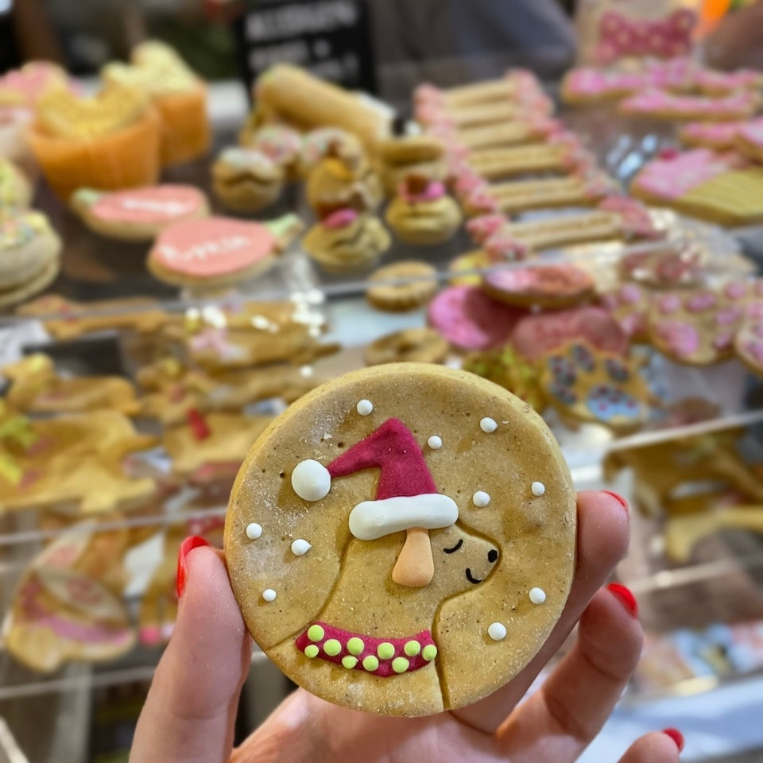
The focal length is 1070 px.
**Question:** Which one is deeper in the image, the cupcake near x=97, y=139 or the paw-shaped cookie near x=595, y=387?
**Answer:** cupcake

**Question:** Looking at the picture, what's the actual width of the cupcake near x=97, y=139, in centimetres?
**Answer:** 6.7

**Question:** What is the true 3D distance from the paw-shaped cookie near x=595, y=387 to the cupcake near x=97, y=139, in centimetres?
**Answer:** 27.7

